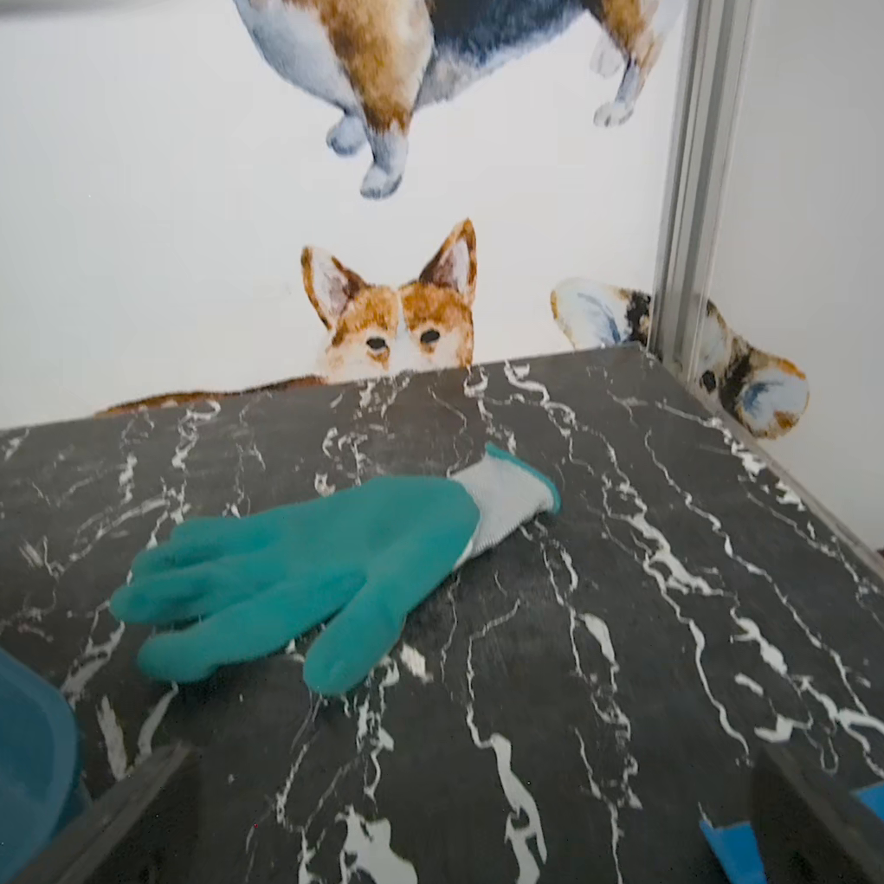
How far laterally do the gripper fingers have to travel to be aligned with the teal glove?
Should be 2.6 in to the left.
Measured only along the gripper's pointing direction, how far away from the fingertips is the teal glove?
Approximately 6.9 in.
